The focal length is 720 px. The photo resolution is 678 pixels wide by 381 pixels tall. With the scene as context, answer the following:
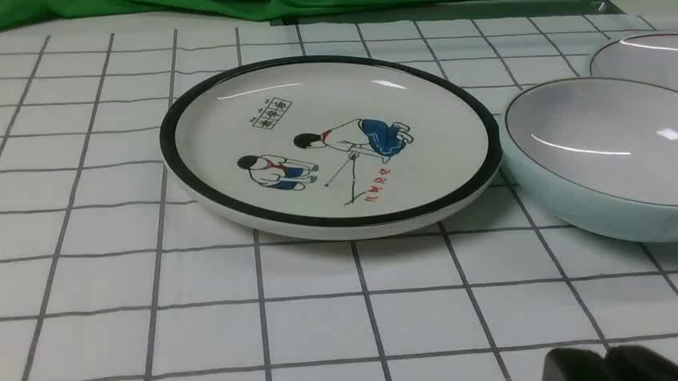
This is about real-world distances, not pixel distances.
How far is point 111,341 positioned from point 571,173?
27.0 cm

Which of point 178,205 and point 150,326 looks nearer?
point 150,326

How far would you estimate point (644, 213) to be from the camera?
32.9 centimetres

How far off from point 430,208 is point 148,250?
13.8 cm

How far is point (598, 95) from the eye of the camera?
0.447m

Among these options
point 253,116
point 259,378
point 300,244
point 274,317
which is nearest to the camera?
point 259,378

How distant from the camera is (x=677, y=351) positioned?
0.307 meters

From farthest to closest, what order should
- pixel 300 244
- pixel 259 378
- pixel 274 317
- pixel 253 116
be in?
pixel 253 116 → pixel 300 244 → pixel 274 317 → pixel 259 378

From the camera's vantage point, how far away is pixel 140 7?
594 millimetres

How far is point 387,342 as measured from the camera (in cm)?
30.5

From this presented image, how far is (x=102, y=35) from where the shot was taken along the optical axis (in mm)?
555

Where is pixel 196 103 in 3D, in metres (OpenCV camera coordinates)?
(-0.086, -0.052, 0.436)

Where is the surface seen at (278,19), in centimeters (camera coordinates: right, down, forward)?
(-5.0, -14.0, 59.3)

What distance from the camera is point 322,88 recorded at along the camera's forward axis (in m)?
0.476

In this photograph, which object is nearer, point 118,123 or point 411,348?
point 411,348

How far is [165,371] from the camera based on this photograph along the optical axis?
287 mm

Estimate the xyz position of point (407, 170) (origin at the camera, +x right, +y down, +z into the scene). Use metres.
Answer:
(0.038, -0.011, 0.404)

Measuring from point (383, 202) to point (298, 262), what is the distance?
6.1 cm

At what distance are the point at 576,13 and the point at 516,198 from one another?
0.289 m

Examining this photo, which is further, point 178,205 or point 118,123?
point 118,123

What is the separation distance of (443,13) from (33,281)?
0.413 m

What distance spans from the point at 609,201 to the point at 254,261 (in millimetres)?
167

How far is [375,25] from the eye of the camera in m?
0.590
